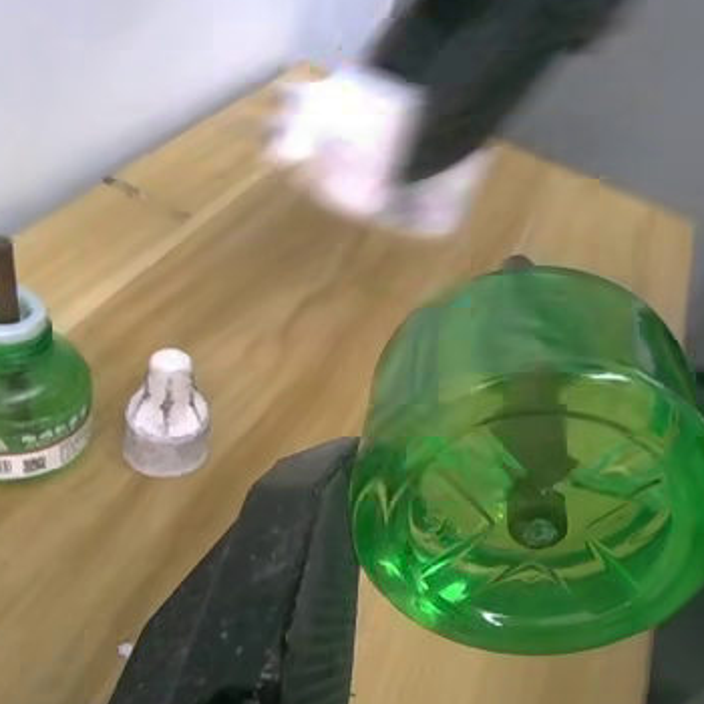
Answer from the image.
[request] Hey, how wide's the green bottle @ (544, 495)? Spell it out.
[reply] Forty-one millimetres
